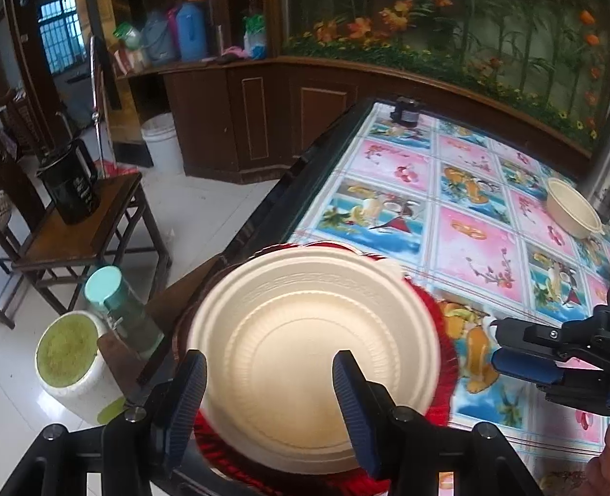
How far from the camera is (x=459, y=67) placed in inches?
41.22

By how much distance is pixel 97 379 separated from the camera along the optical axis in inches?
20.98

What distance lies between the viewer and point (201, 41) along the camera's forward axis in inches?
48.05

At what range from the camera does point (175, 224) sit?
1.429m

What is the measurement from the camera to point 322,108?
136.5 centimetres

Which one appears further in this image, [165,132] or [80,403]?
[165,132]

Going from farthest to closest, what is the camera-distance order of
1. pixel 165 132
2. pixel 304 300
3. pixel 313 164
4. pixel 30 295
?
1. pixel 165 132
2. pixel 30 295
3. pixel 313 164
4. pixel 304 300

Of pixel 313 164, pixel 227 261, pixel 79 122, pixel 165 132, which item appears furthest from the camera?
pixel 79 122

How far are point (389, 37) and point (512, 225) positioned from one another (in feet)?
3.758

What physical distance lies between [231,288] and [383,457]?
14.2cm

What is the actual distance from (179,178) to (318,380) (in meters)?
1.823

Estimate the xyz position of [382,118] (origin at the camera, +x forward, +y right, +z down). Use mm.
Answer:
(611, 177, -292)

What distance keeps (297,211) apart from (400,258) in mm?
133

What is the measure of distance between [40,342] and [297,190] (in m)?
0.796

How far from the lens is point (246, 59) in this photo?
1.233 meters

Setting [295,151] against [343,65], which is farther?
[295,151]

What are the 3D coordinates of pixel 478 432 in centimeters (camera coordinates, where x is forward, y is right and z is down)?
(6.3, 5.2, 5.0)

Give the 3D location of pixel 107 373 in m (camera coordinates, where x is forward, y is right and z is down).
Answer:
(0.556, -0.472, 0.295)

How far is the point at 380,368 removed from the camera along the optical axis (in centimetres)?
18.1

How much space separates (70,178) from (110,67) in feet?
4.254

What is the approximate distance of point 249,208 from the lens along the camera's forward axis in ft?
4.986

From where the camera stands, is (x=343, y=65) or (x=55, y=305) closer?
(x=55, y=305)

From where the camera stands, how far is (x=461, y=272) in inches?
12.00
